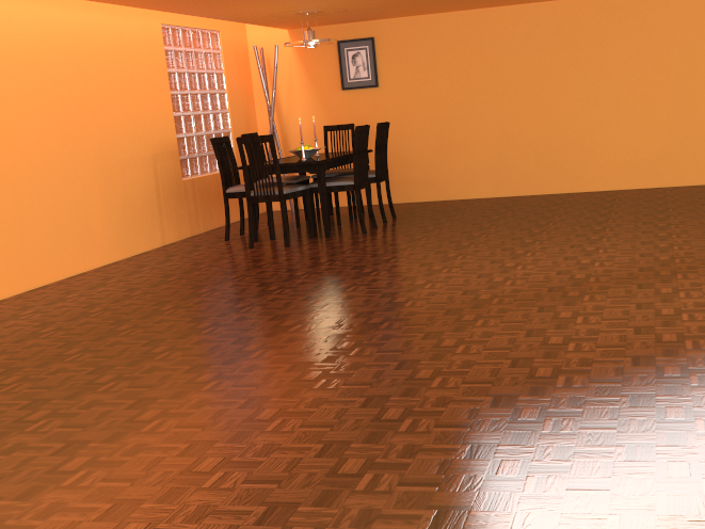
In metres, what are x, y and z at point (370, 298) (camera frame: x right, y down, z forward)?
(0.09, 0.17, 4.72)

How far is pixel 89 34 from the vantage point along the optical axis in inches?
268

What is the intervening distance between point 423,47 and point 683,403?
259 inches

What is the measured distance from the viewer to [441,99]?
8.86 metres

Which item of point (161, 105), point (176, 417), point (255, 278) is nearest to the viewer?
point (176, 417)

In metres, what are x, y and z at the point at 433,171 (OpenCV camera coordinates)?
(0.77, -0.89, 9.01)

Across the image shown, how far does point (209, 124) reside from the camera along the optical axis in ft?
27.9

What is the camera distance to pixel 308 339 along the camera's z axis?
3981 millimetres

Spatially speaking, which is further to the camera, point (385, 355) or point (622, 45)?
point (622, 45)

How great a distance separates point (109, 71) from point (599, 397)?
517 centimetres

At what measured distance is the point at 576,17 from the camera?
836 cm

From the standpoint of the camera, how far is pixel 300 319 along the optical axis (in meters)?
4.39

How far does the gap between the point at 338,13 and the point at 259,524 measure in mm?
6407

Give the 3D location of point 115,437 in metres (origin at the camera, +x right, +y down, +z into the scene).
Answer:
(-0.73, 0.54, 2.97)

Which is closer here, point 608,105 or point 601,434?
point 601,434

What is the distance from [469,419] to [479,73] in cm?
639

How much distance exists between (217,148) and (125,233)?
97 cm

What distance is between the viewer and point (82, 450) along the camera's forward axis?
2.88m

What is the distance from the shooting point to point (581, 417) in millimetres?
2683

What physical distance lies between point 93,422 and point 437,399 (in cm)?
113

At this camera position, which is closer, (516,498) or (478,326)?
(516,498)

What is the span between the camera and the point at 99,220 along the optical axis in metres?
6.79

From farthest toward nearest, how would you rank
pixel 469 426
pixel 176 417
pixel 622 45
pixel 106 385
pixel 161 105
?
pixel 622 45, pixel 161 105, pixel 106 385, pixel 176 417, pixel 469 426
